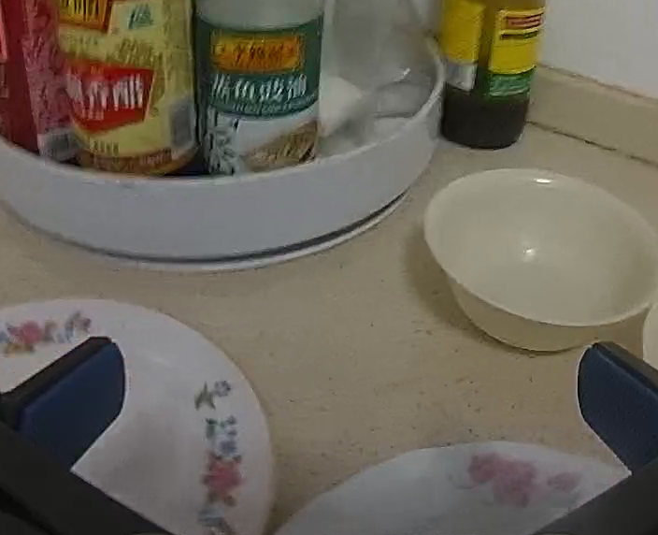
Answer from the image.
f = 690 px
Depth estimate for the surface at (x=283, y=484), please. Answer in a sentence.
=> Looking through the camera, the surface at (x=283, y=484) is about 25.7 cm away.
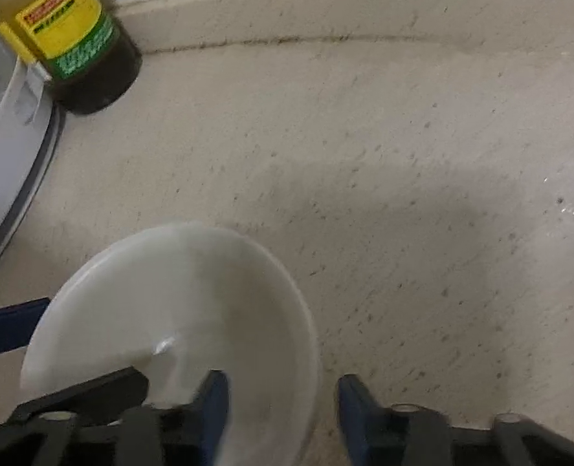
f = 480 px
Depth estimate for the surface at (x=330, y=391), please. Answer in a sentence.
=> Looking through the camera, the surface at (x=330, y=391) is about 17.7 cm away.
